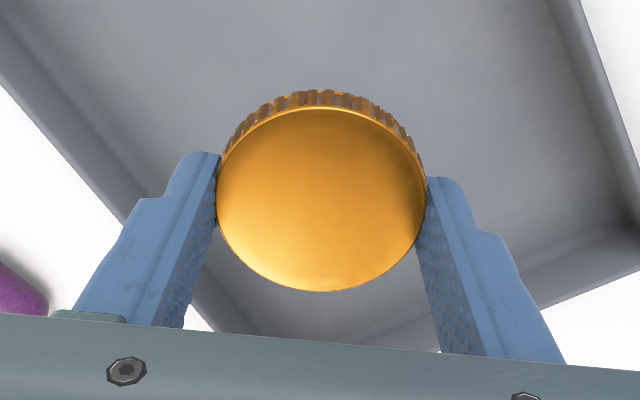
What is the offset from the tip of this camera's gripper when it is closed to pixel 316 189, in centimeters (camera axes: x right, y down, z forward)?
(-0.1, -0.1, -1.6)

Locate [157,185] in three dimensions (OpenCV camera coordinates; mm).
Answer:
(-77, -7, 267)

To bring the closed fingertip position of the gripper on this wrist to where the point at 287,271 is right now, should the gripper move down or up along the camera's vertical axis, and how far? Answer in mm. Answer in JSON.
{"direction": "down", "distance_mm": 22}

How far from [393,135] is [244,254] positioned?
0.054 metres

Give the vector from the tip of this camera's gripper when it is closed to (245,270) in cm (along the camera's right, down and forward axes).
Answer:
(-3.8, 3.8, 12.5)

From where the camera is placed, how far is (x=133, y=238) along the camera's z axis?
0.116 m

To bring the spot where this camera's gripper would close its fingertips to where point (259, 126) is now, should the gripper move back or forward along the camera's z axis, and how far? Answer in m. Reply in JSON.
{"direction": "back", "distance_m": 0.024}

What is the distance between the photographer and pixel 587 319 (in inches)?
12.33

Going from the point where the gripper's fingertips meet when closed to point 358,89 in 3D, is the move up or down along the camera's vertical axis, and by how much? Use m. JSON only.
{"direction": "up", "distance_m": 0.046}

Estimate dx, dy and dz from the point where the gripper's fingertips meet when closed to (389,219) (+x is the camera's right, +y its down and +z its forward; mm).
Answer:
(19, 7, -12)

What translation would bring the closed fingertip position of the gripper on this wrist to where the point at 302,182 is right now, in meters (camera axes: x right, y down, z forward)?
(-0.004, -0.003, -0.017)

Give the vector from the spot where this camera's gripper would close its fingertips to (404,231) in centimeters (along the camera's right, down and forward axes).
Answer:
(2.3, 1.0, -1.0)

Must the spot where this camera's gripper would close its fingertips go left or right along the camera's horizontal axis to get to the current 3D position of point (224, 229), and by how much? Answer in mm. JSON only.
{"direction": "left", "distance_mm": 26}

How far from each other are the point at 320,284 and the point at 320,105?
0.054 m

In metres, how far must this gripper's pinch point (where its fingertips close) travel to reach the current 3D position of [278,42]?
0.097

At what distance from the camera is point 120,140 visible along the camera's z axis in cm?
25.7

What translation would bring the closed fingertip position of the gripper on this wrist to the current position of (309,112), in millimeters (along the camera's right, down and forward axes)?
(-2, -20, -26)

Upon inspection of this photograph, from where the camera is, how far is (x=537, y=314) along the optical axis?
0.109 meters

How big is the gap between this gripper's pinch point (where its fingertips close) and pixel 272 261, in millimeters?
24

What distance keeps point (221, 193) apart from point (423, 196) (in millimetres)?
53
